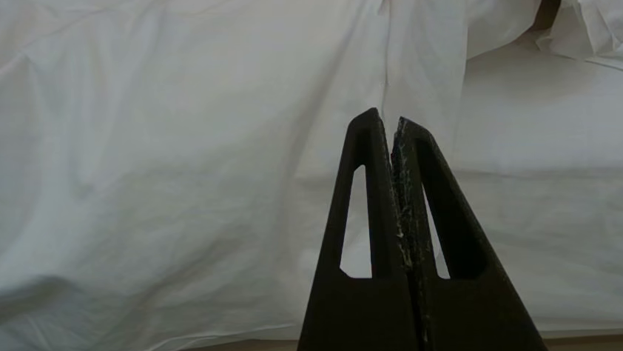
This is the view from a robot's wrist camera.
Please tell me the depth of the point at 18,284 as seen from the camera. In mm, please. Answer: 253
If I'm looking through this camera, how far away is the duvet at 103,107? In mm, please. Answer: 240
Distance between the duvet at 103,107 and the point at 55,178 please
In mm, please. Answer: 41
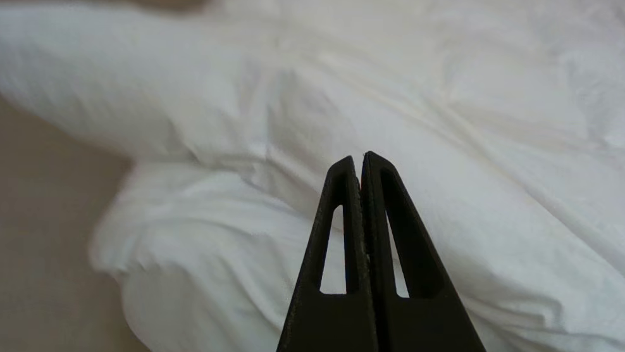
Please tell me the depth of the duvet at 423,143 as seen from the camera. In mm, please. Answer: 403
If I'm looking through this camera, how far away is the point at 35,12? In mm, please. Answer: 463
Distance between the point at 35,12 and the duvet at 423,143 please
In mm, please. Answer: 443
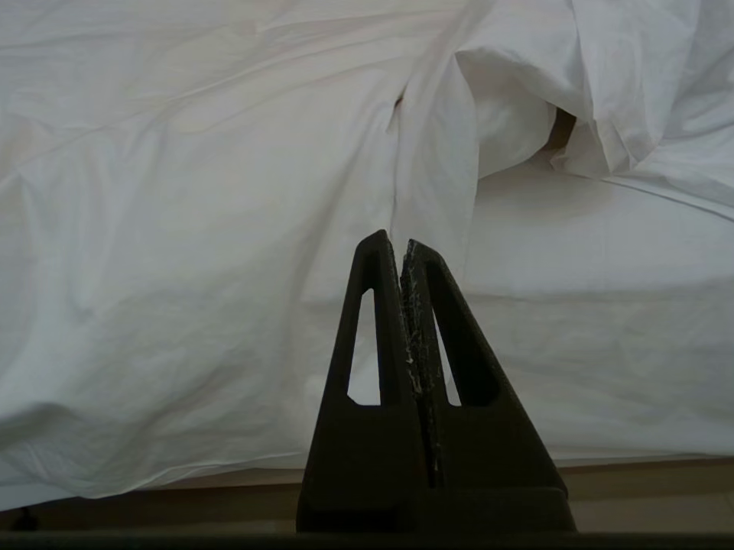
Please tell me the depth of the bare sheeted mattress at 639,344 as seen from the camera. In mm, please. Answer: 289
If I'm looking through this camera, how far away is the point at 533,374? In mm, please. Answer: 299
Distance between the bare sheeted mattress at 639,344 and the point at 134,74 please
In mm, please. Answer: 465
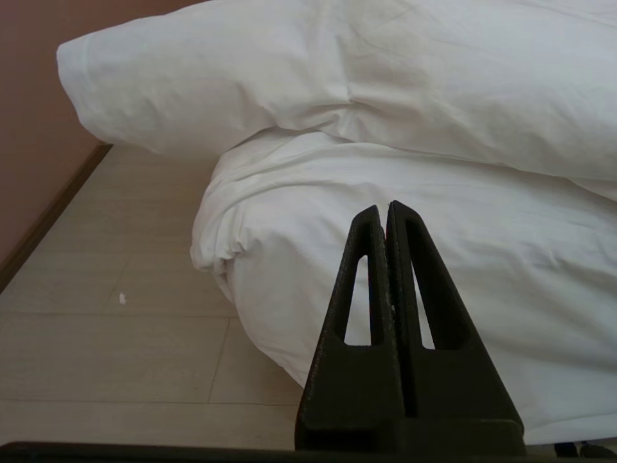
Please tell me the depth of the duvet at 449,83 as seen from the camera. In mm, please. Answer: 319
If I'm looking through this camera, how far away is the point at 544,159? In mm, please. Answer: 312
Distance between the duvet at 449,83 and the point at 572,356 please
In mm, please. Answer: 293
